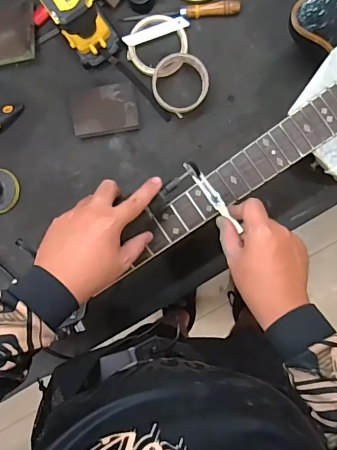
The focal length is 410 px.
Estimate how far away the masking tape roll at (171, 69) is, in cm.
63.7
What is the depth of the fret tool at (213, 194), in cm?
54.1
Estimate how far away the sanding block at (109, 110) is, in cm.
65.4
